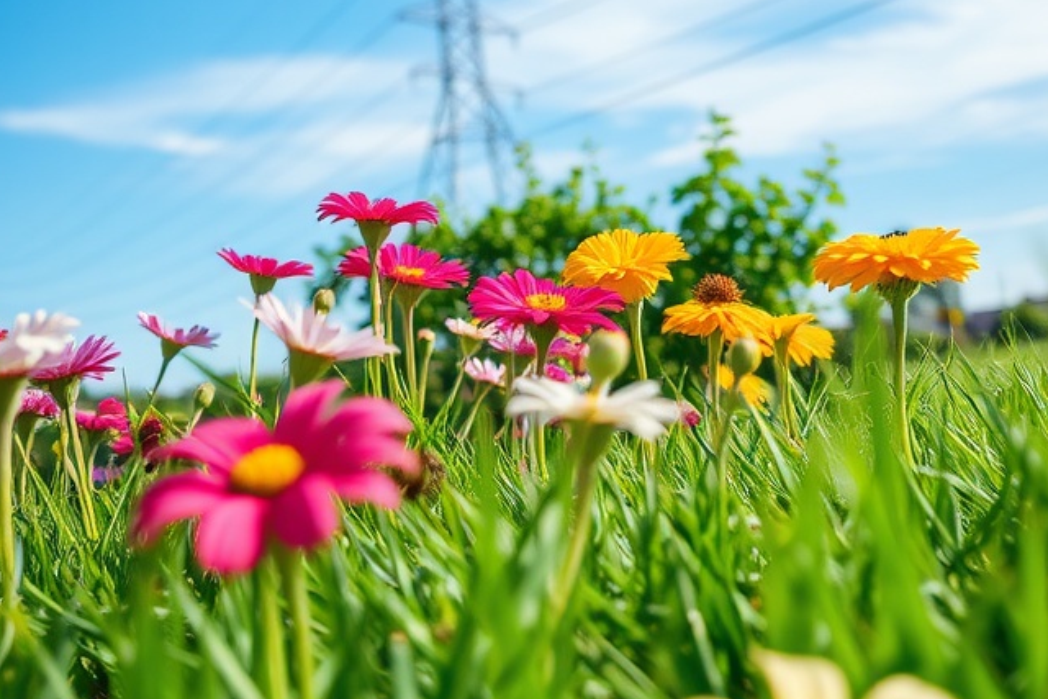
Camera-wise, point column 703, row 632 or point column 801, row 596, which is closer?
point column 801, row 596
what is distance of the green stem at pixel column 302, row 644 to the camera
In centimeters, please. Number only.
24.7
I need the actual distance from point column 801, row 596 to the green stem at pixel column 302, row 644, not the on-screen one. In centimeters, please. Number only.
9.7
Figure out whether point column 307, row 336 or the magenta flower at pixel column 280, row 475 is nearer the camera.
magenta flower at pixel column 280, row 475
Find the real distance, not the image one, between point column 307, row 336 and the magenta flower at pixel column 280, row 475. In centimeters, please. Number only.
10.5
